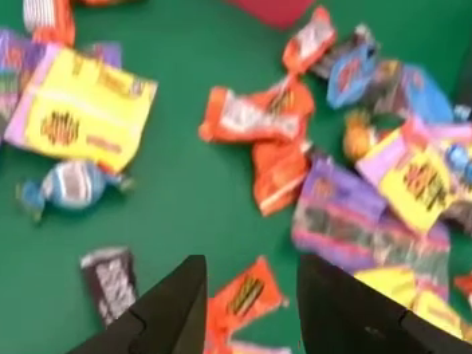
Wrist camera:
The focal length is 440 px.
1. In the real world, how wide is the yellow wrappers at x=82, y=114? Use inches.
3.1 in
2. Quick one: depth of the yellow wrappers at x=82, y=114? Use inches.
11.1 in
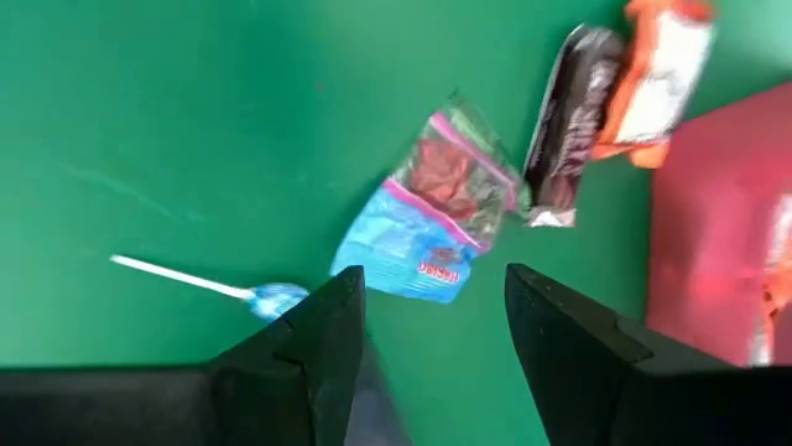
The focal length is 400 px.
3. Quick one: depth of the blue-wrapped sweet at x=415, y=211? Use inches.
7.0 in
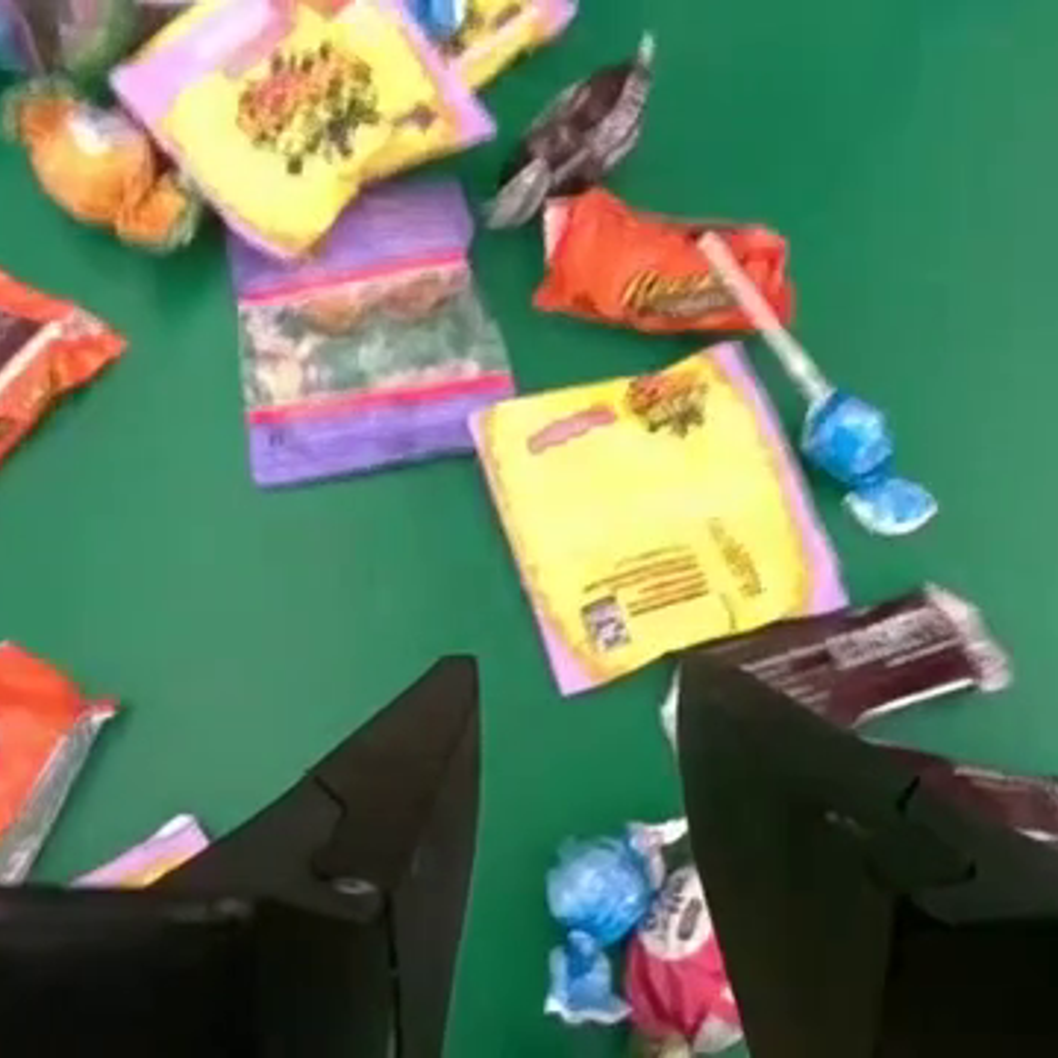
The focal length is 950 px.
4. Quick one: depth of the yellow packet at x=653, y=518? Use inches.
9.7 in
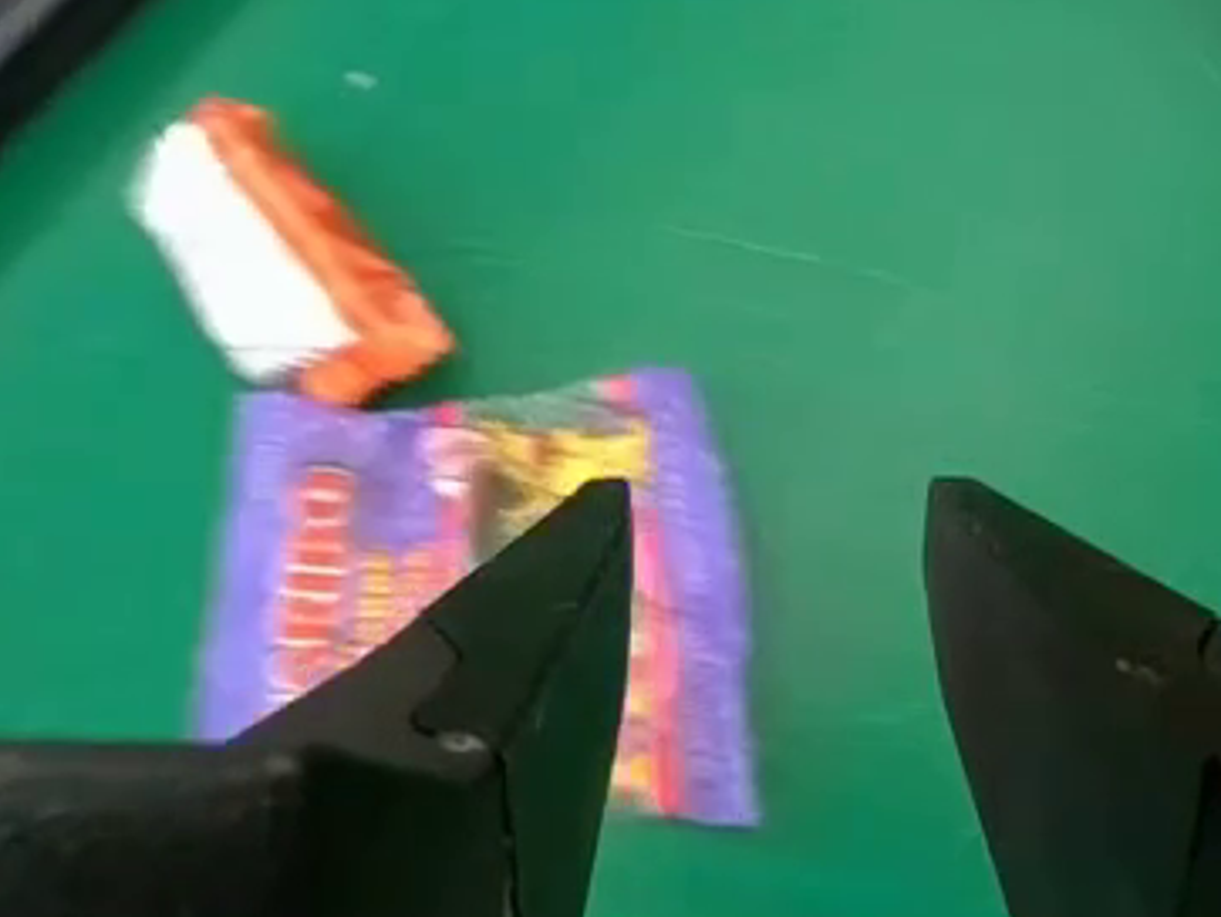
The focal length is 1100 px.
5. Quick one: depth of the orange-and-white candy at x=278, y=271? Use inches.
7.7 in
